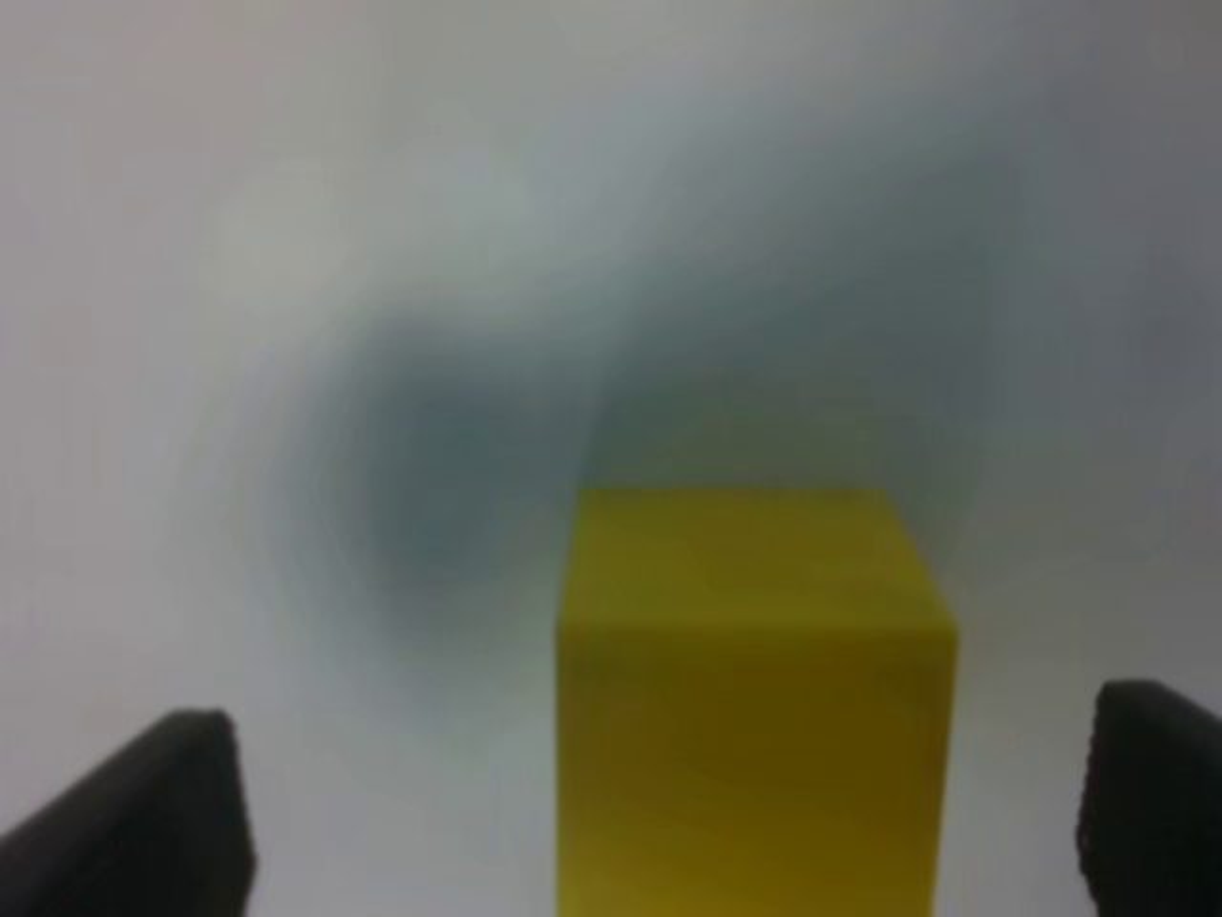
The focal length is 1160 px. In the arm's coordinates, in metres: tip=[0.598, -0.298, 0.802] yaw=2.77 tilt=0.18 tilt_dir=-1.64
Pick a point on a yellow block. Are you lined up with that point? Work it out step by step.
Yellow block: at (755, 686)
Spot straight below the gripper: (639, 749)
Offset right in the picture ~ 0.012 m
Offset up in the picture ~ 0.009 m
Picture right, in the arm's axes = (cos(yaw), sin(yaw)) = (cos(2.77), sin(2.77)) = (-0.932, 0.363)
Picture up, in the arm's axes = (-sin(yaw), cos(yaw)) = (-0.363, -0.932)
Move = offset right * picture right + offset up * picture up = 0.012 * (-0.932, 0.363) + 0.009 * (-0.363, -0.932) = (-0.014, -0.004) m
New position = tip + move = (0.598, -0.298) + (-0.014, -0.004) = (0.584, -0.302) m
Length of the move = sqrt((-0.014)**2 + (-0.004)**2) = 0.015 m
Lined up (within 0.02 m)? 0.015 < 0.02, so yes
